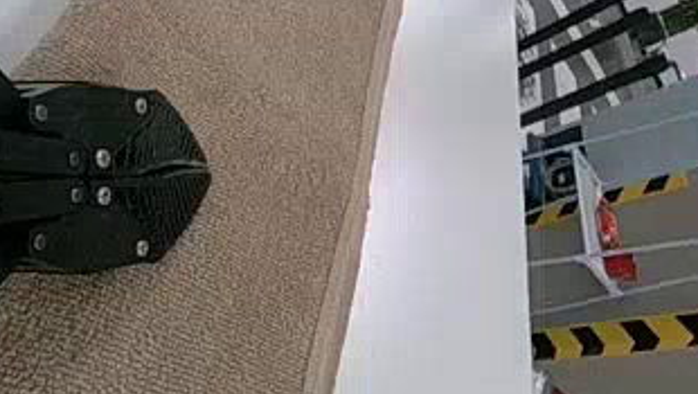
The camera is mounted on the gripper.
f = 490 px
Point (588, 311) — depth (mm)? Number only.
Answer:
1987
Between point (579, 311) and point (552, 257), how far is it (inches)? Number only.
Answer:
12.0
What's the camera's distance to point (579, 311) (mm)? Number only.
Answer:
2020
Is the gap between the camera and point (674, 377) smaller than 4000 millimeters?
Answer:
yes
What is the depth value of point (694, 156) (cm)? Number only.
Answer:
203.5
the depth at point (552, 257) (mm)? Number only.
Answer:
2257
